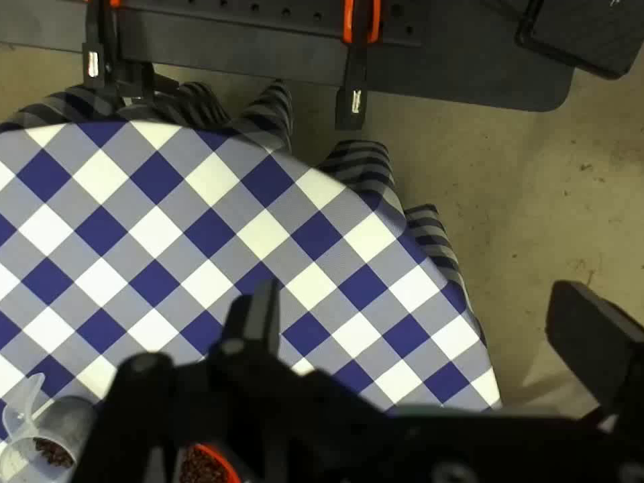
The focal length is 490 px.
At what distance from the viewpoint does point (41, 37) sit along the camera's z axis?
452mm

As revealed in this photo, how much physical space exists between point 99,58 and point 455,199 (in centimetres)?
101.4

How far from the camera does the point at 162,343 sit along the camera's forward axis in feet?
1.865

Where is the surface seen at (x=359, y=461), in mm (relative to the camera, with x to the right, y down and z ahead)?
(6, 35, 78)

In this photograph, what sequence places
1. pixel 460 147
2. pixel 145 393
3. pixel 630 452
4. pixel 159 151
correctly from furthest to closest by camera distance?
pixel 460 147
pixel 159 151
pixel 145 393
pixel 630 452

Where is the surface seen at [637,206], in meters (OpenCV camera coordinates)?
(0.820, -0.090, 1.289)

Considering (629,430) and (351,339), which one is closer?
(629,430)

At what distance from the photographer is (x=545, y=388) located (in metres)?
1.430

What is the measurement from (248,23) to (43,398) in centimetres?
48.8

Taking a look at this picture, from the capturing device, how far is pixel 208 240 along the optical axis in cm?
53.9

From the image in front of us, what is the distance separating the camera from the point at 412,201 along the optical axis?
1.279 m

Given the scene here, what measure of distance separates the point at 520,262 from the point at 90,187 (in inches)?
44.13

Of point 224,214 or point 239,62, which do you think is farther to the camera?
point 224,214

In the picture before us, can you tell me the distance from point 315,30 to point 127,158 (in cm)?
24.2

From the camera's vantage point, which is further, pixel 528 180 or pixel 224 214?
pixel 528 180

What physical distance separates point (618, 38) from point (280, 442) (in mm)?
451

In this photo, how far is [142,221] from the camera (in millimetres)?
532

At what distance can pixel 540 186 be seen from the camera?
1270 millimetres

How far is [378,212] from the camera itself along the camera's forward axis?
0.537 meters

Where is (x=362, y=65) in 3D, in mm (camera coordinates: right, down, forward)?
(32, -140, 390)

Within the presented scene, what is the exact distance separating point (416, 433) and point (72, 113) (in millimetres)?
609

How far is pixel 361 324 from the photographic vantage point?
56.9 cm

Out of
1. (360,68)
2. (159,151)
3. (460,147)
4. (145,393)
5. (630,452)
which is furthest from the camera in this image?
(460,147)
